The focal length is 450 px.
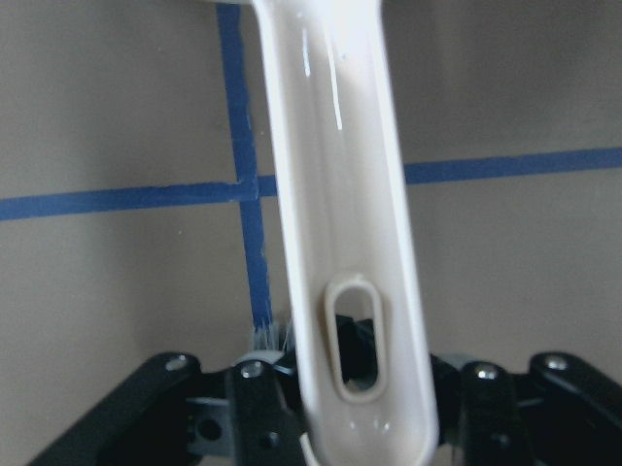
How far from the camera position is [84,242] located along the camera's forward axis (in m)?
0.203

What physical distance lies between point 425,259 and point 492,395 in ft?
0.399

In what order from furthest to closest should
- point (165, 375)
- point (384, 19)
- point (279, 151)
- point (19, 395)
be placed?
point (19, 395) → point (384, 19) → point (279, 151) → point (165, 375)

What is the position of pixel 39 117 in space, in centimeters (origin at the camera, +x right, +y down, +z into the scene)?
(-11.7, -4.8, 19.0)

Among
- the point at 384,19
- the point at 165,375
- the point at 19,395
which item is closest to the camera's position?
the point at 165,375

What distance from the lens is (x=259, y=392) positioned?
0.100 m

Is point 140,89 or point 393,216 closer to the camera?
point 393,216

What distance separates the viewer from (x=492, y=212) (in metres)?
0.212

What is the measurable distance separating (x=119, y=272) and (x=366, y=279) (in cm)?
12.1

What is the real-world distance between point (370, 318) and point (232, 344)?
0.296ft

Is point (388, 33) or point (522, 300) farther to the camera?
point (522, 300)

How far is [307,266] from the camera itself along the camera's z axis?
0.143 m

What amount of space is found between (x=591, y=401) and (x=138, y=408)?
96 millimetres

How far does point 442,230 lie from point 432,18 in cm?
9.3

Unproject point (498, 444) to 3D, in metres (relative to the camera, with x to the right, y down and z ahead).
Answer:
(0.033, 0.039, 0.082)

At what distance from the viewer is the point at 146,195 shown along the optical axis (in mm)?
200

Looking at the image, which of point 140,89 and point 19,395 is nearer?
point 140,89

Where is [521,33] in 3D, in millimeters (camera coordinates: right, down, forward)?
(90, -86, 195)

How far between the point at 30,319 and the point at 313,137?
16.1 centimetres

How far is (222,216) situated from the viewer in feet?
0.669

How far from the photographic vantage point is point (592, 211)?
21.5cm

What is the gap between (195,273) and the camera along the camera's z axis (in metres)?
0.209

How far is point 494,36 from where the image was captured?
0.194 metres
